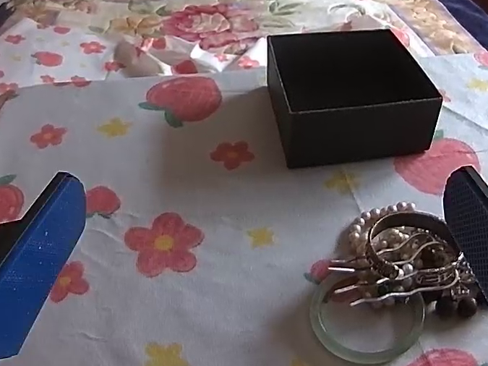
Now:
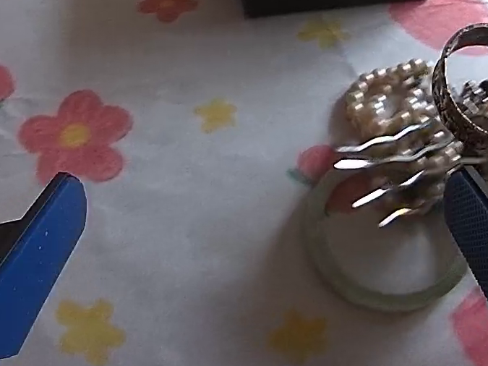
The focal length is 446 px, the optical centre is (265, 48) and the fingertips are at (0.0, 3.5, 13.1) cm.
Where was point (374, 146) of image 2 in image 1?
[358, 262]
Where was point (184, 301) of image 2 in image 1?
[229, 348]
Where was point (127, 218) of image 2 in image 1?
[198, 297]
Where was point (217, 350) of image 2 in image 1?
out of view
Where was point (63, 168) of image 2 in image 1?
[155, 263]
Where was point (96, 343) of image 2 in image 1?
out of view
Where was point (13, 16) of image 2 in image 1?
[115, 152]
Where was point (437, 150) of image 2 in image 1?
[403, 264]
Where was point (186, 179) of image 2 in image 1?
[238, 276]
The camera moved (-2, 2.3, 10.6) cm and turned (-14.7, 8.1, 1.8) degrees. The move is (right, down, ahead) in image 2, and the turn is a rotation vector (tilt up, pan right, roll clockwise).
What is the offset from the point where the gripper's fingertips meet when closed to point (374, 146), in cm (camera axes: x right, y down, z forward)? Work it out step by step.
Same point in image 1: (358, 262)
Lens distortion: too large to triangulate
Depth by eye ≈ 17.4 cm
Right of the camera ≈ 4.4 cm
Down from the camera ≈ 3.9 cm
Offset = (right, down, depth) - fingertips = (4.4, 3.9, 17.4) - (0.0, 3.5, 13.1) = (4.4, 0.4, 4.3) cm
Between the fingers? no
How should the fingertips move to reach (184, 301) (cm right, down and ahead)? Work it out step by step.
Same point in image 1: (229, 348)
Lens distortion: too large to triangulate
Depth by eye ≈ 14.0 cm
Right of the camera ≈ -2.9 cm
Down from the camera ≈ 9.1 cm
Offset = (right, down, depth) - fingertips = (-2.9, 9.1, 14.0) - (0.0, 3.5, 13.1) = (-2.9, 5.6, 0.9) cm
Between the fingers? no
